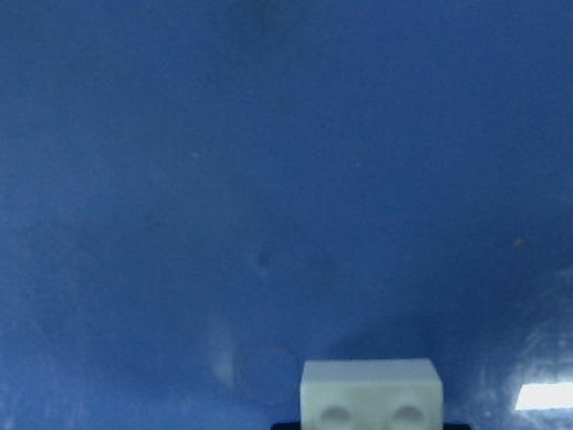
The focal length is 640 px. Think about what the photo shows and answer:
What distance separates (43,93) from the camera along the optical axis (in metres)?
0.16

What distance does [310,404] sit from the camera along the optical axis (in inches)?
5.61

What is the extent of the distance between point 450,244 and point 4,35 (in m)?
0.12

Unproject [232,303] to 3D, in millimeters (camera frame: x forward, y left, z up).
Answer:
(165, 14, -23)

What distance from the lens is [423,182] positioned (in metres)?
0.16

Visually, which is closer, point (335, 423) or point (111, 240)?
point (335, 423)

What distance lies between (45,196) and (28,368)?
45 millimetres

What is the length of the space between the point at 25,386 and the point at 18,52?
0.09 meters

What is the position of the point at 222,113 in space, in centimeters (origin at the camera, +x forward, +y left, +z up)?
(16.1, 1.6, 2.5)

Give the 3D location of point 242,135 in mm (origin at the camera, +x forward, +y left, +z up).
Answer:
(161, 11, 20)

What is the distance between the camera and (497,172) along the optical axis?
0.514 feet

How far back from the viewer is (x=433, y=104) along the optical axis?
15.6 cm

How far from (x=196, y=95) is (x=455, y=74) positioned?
0.06m

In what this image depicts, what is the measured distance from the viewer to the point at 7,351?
0.17 m

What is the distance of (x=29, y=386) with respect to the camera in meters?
0.17

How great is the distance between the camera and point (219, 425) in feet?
0.55

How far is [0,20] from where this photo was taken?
0.534ft

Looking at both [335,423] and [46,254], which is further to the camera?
[46,254]

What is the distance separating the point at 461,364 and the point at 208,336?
0.07 meters

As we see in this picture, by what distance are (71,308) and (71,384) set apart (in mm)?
20
